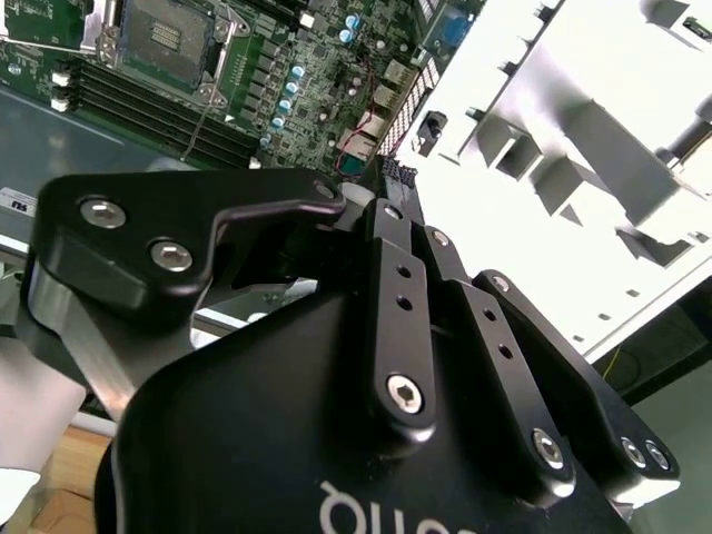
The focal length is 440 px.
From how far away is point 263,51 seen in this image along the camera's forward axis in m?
0.304

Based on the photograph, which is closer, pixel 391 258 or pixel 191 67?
pixel 391 258

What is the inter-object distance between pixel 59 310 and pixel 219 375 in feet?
0.114

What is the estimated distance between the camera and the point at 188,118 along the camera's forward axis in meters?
0.340

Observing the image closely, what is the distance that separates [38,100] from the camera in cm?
33.9

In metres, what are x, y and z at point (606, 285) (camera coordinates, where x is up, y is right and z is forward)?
(-0.020, 0.260, 0.450)

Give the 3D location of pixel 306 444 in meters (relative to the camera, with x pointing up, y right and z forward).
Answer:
(-0.026, -0.007, 0.063)

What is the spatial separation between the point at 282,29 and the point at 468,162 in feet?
0.584

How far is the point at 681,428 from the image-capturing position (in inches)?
65.29

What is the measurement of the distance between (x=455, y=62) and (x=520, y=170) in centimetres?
18.9

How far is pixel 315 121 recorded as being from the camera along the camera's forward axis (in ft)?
1.112

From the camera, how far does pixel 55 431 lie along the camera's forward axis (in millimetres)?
403

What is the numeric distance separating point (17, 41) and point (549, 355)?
39.7 centimetres

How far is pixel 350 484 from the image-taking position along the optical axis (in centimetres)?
6.1

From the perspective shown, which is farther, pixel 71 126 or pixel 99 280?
pixel 71 126

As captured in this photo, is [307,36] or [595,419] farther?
[307,36]

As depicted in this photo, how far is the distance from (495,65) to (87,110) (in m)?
0.314

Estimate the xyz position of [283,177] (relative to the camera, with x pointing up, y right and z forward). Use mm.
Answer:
(22, -18, 112)

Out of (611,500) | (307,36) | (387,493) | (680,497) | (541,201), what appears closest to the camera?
(387,493)

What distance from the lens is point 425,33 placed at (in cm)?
20.5

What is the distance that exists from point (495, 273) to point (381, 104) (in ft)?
0.699

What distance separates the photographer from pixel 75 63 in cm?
31.5

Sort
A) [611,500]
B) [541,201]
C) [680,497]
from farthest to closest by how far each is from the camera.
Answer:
[680,497] > [541,201] > [611,500]
